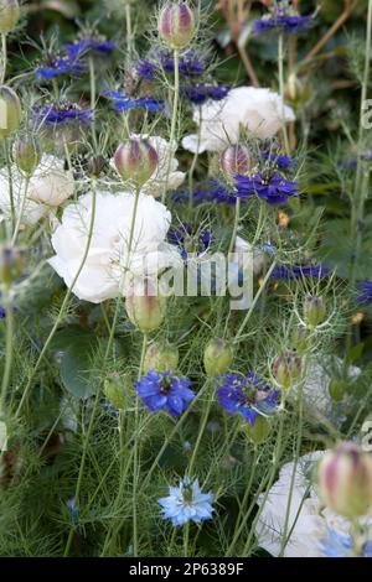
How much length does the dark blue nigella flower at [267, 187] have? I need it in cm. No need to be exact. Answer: 4 cm
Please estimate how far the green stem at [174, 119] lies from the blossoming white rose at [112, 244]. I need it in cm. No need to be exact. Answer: 9 cm
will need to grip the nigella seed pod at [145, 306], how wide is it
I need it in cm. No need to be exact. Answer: 2 cm
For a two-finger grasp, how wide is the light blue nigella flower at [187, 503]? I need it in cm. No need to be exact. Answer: 3 cm
